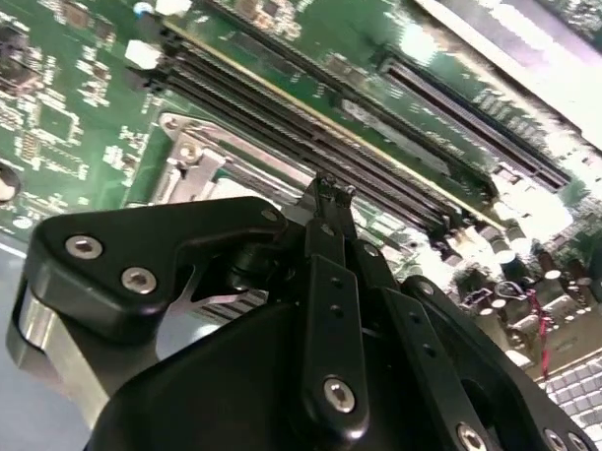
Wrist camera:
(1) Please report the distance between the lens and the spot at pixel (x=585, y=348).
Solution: About 7.1 inches
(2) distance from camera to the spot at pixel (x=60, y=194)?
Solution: About 7.6 inches
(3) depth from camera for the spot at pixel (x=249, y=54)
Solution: About 4.8 inches
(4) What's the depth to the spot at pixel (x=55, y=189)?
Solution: About 7.6 inches
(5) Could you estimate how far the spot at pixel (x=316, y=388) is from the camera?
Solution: About 2.5 inches
